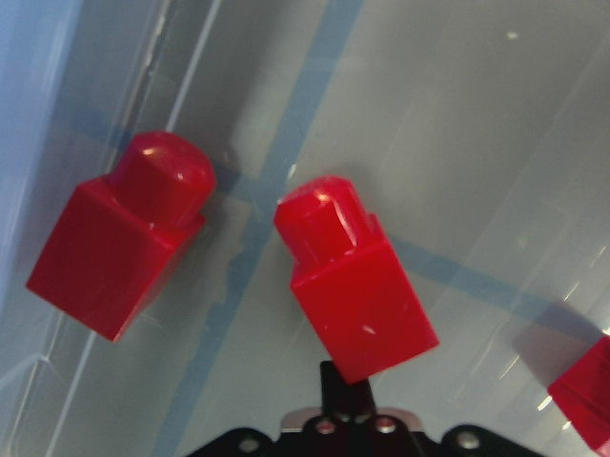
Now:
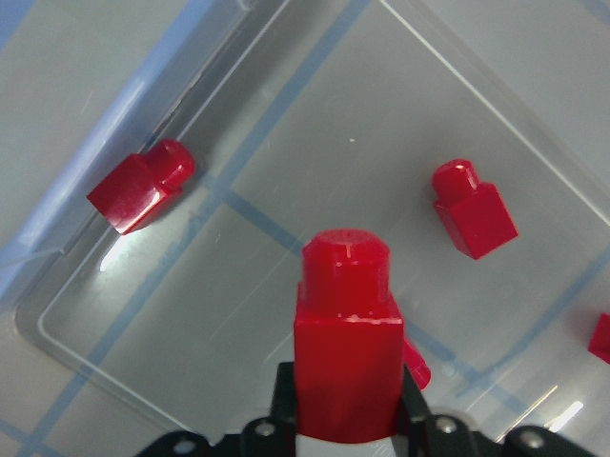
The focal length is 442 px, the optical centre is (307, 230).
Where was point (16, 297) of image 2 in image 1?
[3, 438]
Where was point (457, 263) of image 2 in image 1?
out of view
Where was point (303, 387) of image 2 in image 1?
moved
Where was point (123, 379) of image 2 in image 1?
out of view
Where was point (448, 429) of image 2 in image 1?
on the gripper
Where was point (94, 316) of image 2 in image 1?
[127, 438]
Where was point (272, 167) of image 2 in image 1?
[355, 131]
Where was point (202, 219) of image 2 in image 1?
[252, 255]
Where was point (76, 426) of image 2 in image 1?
out of view
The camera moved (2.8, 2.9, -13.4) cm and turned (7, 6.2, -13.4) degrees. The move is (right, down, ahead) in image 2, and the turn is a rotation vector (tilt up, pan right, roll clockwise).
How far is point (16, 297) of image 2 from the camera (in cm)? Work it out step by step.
Same point in image 1: (3, 438)
Lens distortion: small
With the camera's turn undone = (3, 438) rotated by (-7, -6.2, 13.4) degrees = (-151, 435)
Parallax in x = -151 - 16 = -167 px
Pixels from centre = -151 - 307 = -458 px
Depth = (focal length * move right - pixels from centre * move ahead) / parallax = (442 * 2.8 - (-458) * (-13.4)) / (-167) = (1237.6 - 6137.2) / (-167) = -4899.6 / (-167) = 29.3 cm
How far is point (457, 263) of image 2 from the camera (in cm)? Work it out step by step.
Same point in image 1: out of view, so can't triangulate
Depth by eye: about 30.3 cm
